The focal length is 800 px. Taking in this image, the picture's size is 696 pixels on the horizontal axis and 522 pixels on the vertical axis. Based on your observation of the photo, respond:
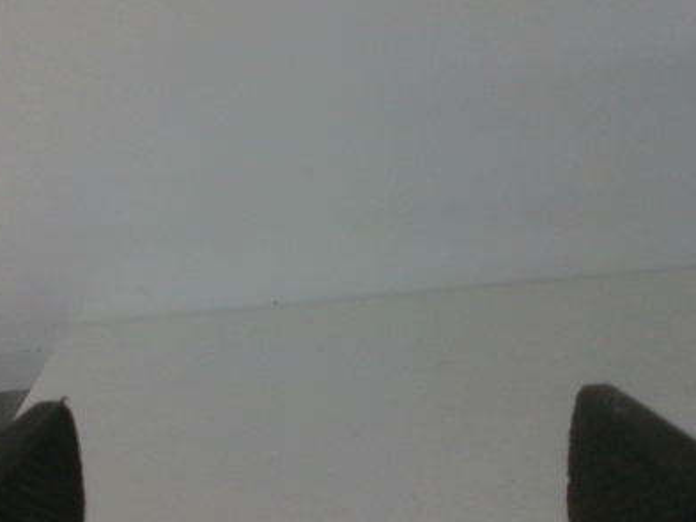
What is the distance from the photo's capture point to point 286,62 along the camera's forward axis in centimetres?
58.9

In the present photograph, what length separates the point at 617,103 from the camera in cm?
61.4

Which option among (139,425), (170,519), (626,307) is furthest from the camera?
(626,307)

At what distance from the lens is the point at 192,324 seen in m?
0.650

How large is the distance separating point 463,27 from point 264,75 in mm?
149

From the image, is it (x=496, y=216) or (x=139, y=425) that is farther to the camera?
(x=496, y=216)

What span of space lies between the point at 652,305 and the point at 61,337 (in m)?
0.474

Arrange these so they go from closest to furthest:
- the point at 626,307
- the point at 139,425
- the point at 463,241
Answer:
the point at 139,425
the point at 626,307
the point at 463,241

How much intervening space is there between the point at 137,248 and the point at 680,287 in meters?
0.427

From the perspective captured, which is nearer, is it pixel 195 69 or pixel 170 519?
pixel 170 519

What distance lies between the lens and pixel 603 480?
0.109 meters

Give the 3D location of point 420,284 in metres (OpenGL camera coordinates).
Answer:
(0.060, -0.019, -0.667)

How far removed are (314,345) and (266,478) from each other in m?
0.157

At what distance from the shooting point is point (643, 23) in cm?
59.1

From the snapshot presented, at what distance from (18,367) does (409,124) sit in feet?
1.284

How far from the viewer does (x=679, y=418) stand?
476 millimetres

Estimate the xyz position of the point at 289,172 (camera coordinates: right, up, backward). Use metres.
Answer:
(-0.046, 0.069, -0.622)

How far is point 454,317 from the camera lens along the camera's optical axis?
2.031 ft

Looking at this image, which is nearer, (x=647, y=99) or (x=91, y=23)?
(x=91, y=23)

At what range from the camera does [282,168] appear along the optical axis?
0.621 meters

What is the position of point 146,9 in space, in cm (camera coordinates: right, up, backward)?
(-14.5, 18.1, -56.9)

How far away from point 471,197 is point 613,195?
0.364 ft

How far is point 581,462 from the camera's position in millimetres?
114
